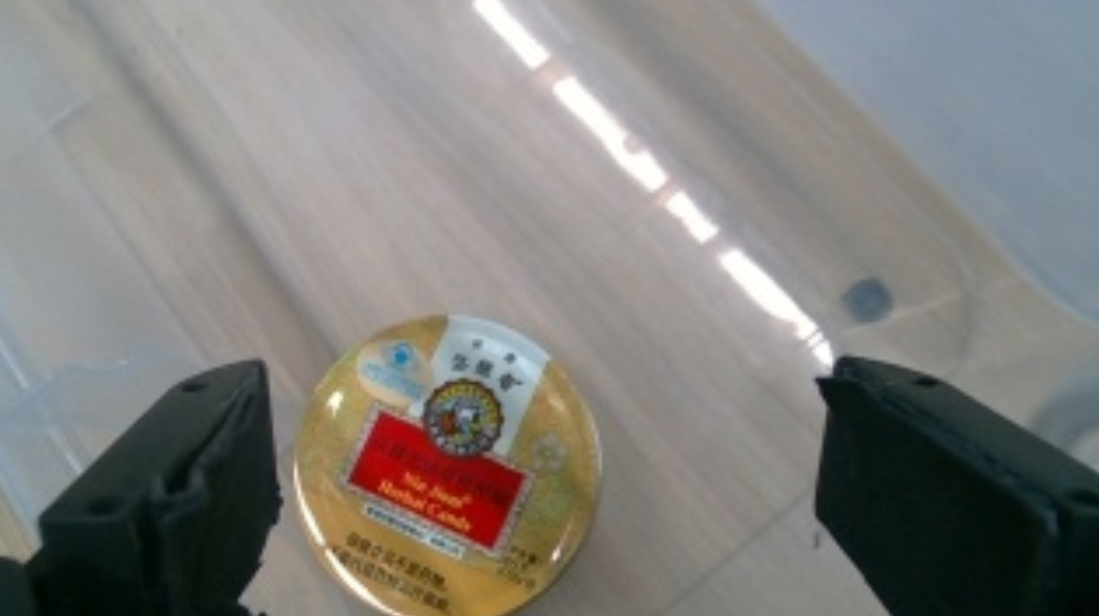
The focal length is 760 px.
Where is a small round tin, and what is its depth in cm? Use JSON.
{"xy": [449, 453], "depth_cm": 17.1}
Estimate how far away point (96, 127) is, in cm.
22.5
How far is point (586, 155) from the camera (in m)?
0.211
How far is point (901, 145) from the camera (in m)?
0.207
